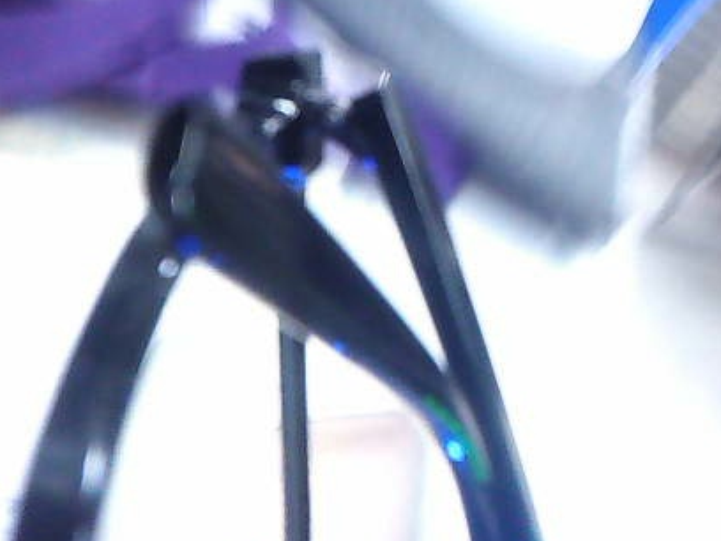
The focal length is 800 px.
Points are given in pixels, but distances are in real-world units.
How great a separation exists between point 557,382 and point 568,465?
44mm

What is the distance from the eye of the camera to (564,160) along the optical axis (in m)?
0.44

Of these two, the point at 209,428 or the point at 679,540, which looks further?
the point at 679,540

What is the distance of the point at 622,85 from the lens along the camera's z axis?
0.55 meters

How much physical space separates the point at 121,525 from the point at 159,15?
7.91 inches

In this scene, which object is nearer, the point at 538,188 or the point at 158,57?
the point at 158,57

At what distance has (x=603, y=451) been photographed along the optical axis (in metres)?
0.37

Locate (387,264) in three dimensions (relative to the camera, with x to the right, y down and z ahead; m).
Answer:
(0.013, -0.003, 0.392)

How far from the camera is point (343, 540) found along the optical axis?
27.8 cm

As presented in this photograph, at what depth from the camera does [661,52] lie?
2.256 feet

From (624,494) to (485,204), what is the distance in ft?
0.57

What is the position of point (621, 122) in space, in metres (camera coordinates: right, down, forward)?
(0.169, -0.096, 0.515)

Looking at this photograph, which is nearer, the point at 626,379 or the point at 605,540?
the point at 605,540

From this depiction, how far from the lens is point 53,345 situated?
0.946ft

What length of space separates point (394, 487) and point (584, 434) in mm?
111

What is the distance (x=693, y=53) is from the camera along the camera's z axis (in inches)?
73.60

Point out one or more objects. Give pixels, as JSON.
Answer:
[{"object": "temples", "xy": [451, 358]}, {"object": "glasses", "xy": [313, 283]}]

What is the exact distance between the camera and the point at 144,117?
0.38m
